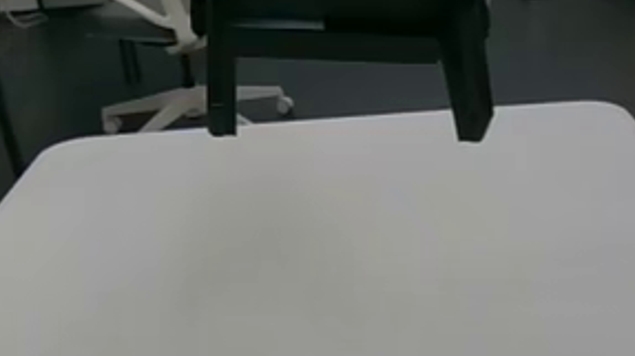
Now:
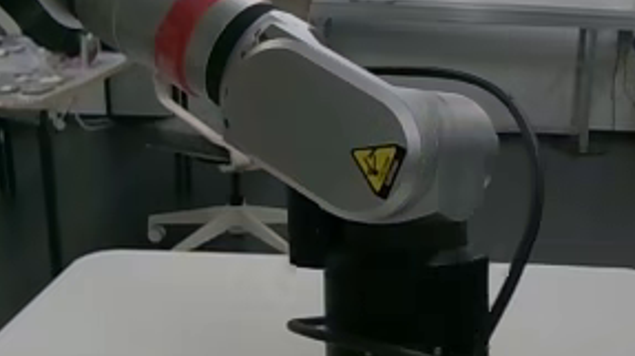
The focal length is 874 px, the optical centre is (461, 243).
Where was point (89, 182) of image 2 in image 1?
[33, 80]
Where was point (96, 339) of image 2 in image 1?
[76, 225]
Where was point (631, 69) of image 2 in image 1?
out of view
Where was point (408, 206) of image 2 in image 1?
moved
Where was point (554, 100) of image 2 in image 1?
out of view
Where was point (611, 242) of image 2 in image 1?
[571, 83]
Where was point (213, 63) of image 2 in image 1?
moved
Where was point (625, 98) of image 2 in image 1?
out of view
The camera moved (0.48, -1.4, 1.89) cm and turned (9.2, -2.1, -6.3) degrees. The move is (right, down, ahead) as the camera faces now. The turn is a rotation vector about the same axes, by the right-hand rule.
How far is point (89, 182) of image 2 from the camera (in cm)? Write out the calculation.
In image 1: (33, 80)
Lens distortion: small
Corrected for the turn = (33, 80) rotated by (-9.2, 2.1, 6.3) degrees = (92, 181)
Disparity in x = 92 - 89 = 3 px, too small to triangulate
Depth by eye ~ 409.3 cm
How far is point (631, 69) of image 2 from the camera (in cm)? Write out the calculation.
In image 1: out of view, so can't triangulate
Depth by eye ~ 547.2 cm
